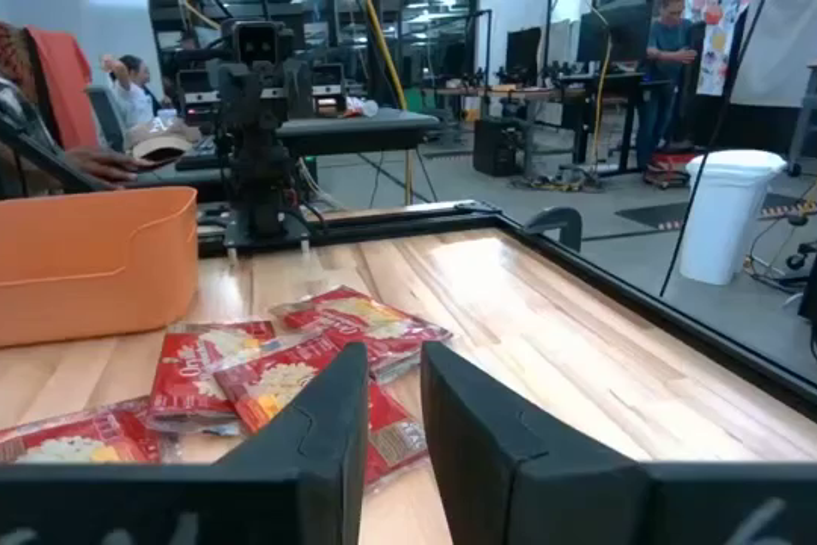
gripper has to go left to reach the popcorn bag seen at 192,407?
Yep
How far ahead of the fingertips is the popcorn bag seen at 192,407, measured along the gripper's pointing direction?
Around 21 cm
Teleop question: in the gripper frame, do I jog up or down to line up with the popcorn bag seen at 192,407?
Down
